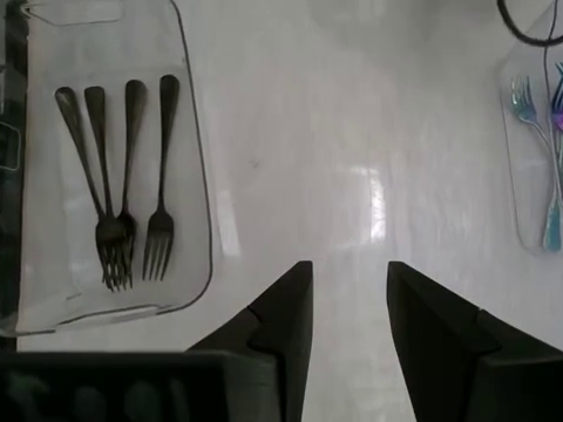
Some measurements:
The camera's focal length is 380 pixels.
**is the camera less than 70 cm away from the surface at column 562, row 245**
yep

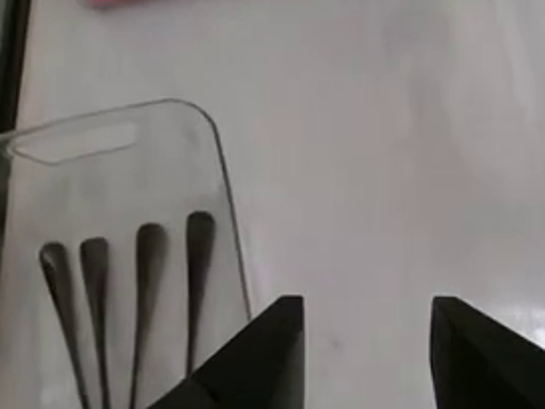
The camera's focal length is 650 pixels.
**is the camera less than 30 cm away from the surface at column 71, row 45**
nope

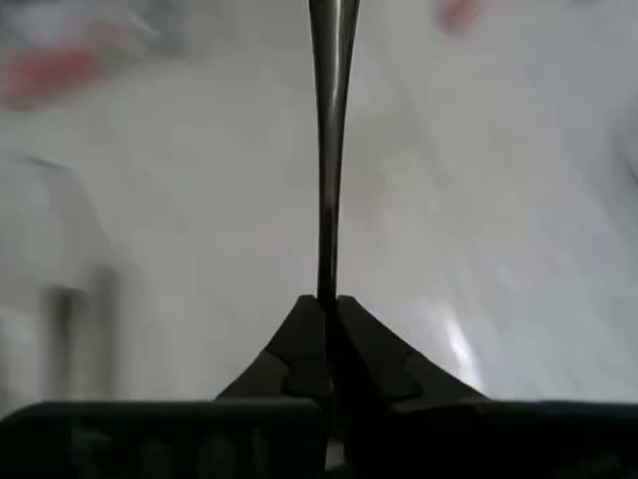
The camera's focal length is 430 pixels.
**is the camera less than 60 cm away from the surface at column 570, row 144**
yep

